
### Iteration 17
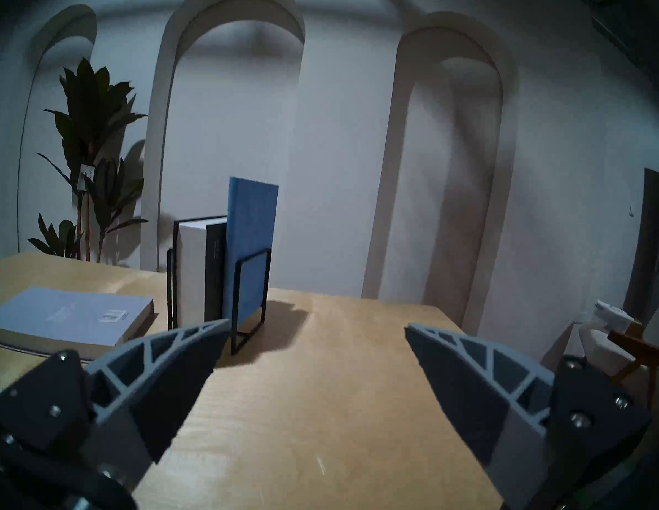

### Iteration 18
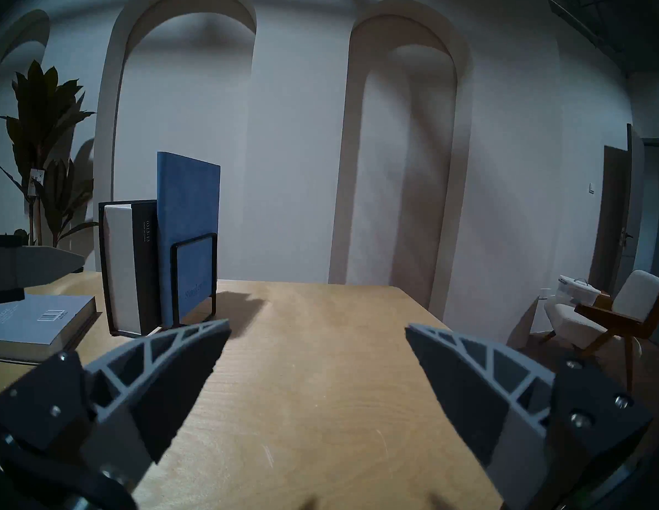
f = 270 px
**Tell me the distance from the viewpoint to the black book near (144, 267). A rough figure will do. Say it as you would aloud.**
one foot

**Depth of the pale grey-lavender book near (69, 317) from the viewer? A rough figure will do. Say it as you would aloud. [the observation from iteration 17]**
one foot

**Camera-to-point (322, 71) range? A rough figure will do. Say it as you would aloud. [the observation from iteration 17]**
four feet

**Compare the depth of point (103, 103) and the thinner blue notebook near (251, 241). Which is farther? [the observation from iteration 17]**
point (103, 103)

